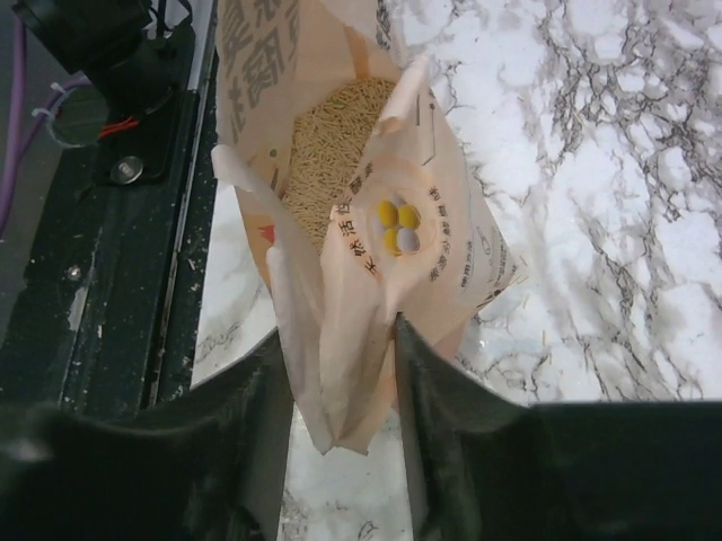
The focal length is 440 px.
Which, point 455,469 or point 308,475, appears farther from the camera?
point 308,475

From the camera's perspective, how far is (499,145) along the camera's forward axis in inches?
14.25

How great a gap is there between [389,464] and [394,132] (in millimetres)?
212

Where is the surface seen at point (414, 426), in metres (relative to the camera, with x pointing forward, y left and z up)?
(0.095, -0.011, -0.033)

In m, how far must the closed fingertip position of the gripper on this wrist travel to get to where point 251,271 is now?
0.211

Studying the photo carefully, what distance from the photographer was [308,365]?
0.127 meters

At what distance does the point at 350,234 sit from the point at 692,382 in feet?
0.863

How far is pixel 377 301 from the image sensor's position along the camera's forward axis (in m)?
0.138

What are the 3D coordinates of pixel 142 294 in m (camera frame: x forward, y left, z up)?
(0.349, 0.175, -0.017)

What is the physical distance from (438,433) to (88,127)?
1.590 feet

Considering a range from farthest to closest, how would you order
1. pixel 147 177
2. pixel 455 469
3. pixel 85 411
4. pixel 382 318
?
pixel 147 177, pixel 85 411, pixel 382 318, pixel 455 469

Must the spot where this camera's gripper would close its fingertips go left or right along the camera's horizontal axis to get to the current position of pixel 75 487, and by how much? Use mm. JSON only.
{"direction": "left", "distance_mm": 20}

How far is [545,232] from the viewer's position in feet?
1.069

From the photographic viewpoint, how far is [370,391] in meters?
0.148

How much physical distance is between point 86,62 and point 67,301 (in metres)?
0.189

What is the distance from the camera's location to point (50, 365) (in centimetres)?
32.9

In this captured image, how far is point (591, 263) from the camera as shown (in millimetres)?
312

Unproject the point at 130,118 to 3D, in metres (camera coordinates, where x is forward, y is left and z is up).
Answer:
(0.416, 0.222, 0.146)

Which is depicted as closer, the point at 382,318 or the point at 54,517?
the point at 54,517

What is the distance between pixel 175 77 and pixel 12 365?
0.295m

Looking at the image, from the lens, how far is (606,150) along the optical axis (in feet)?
1.141

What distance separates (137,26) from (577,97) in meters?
0.366

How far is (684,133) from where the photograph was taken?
0.346m

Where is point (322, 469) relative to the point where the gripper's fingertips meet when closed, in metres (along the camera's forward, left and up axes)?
(0.130, 0.020, -0.105)

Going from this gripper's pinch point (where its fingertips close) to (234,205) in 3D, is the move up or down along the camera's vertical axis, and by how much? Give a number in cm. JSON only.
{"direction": "up", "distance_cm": 7.6}

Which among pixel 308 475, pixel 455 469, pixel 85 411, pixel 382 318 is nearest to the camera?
pixel 455 469

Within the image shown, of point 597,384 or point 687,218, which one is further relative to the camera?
point 687,218
